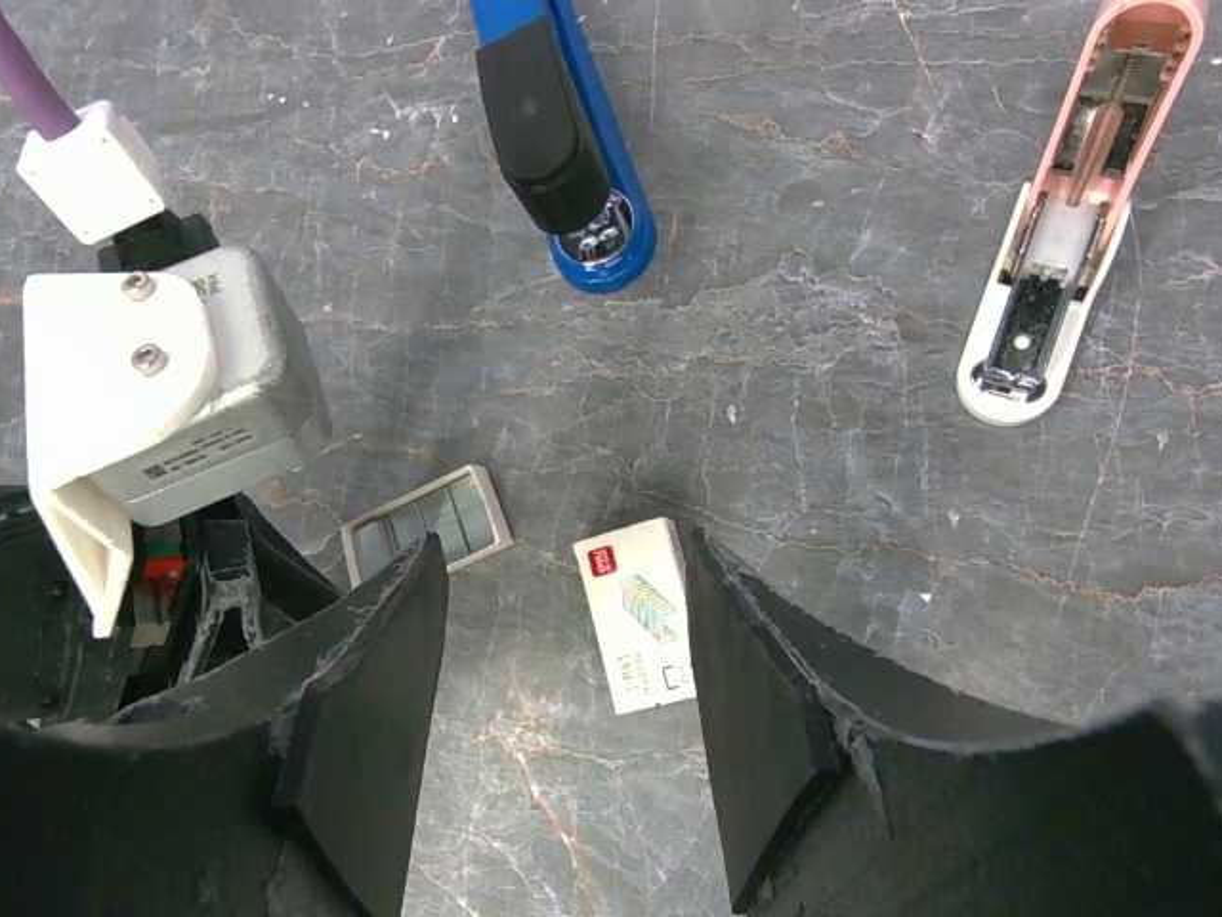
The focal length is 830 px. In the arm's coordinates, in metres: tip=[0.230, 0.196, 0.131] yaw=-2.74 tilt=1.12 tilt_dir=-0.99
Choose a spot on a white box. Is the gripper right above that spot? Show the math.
White box: pixel (629, 558)
Where the gripper would land: (699, 586)
Error right in the picture ≈ -0.017 m
Error up in the picture ≈ 0.008 m
Picture right, in the arm's axes = (cos(yaw), sin(yaw)) = (cos(-2.74), sin(-2.74)) = (-0.920, -0.391)
Picture up, in the arm's axes = (-sin(yaw), cos(yaw)) = (0.391, -0.920)
Move = error right · picture right + error up · picture up = -0.017 · (-0.920, -0.391) + 0.008 · (0.391, -0.920) = (0.019, -0.001) m
Goal = tip + move = (0.230, 0.196) + (0.019, -0.001) = (0.249, 0.195) m
Distance to move = √(0.019² + (-0.001)²) = 0.019 m
Lined up (within 0.02 m)? 0.019 < 0.02, so yes
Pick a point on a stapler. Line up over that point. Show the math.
Stapler: pixel (1068, 224)
Where the gripper would land: (699, 586)
Error right in the picture ≈ 0.109 m
Error up in the picture ≈ 0.094 m
Picture right, in the arm's axes = (cos(yaw), sin(yaw)) = (cos(-2.74), sin(-2.74)) = (-0.920, -0.391)
Picture up, in the arm's axes = (-sin(yaw), cos(yaw)) = (0.391, -0.920)
Move = error right · picture right + error up · picture up = 0.109 · (-0.920, -0.391) + 0.094 · (0.391, -0.920) = (-0.064, -0.129) m
Goal = tip + move = (0.230, 0.196) + (-0.064, -0.129) = (0.166, 0.067) m
Distance to move = √((-0.064)² + (-0.129)²) = 0.144 m
Lined up to begin with (within 0.02 m)? 0.144 ≥ 0.02, so no
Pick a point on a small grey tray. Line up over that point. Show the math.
Small grey tray: pixel (455, 511)
Where the gripper would land: (699, 586)
Error right in the picture ≈ -0.084 m
Error up in the picture ≈ 0.028 m
Picture right, in the arm's axes = (cos(yaw), sin(yaw)) = (cos(-2.74), sin(-2.74)) = (-0.920, -0.391)
Picture up, in the arm's axes = (-sin(yaw), cos(yaw)) = (0.391, -0.920)
Move = error right · picture right + error up · picture up = -0.084 · (-0.920, -0.391) + 0.028 · (0.391, -0.920) = (0.088, 0.007) m
Goal = tip + move = (0.230, 0.196) + (0.088, 0.007) = (0.318, 0.203) m
Distance to move = √(0.088² + 0.007²) = 0.088 m
Lined up to begin with (within 0.02 m)? 0.088 ≥ 0.02, so no
